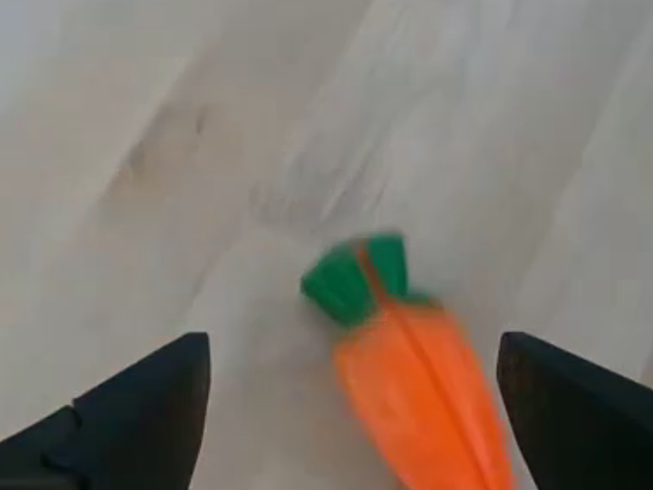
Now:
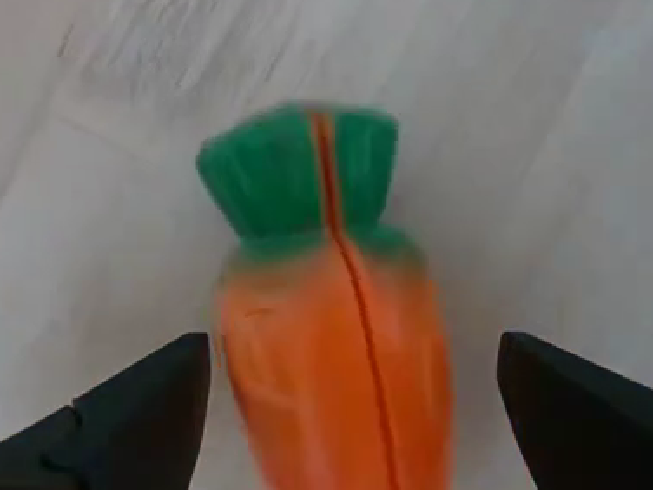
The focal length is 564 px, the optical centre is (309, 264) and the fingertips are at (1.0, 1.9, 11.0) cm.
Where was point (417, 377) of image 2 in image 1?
[472, 397]
